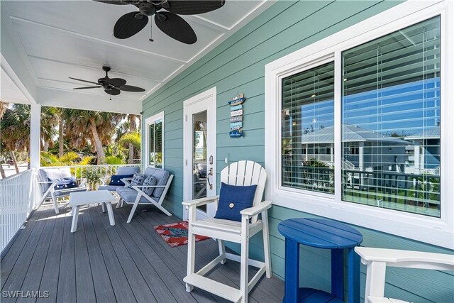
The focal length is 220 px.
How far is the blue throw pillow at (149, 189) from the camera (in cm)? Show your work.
Edges: (152, 175), (145, 193)
Actual span ≈ 39.2 cm
Span in pixels = √((152 − 145)² + (193 − 175)²) = 19 px
Depth = focal length × actual span / span in pixels = 220 × 39.2 / 19 = 453.9 cm
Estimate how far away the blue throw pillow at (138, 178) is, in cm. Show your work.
Edges: (130, 186), (145, 174)
Actual span ≈ 41.0 cm
Span in pixels = √((145 − 130)² + (186 − 174)²) = 19 px
Depth = focal length × actual span / span in pixels = 220 × 41.0 / 19 = 474.7 cm
